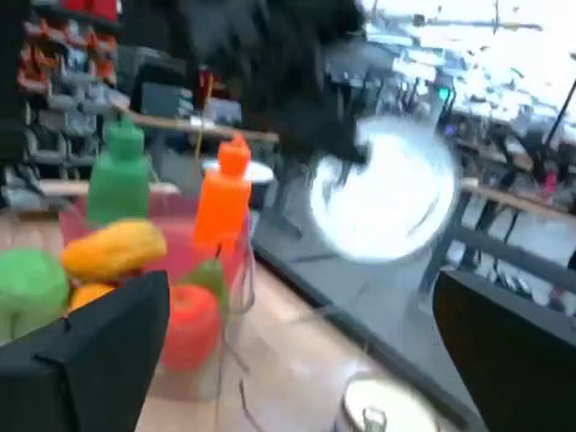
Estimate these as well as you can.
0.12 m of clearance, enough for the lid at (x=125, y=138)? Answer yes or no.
Yes
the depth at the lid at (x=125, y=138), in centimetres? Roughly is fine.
About 52 cm
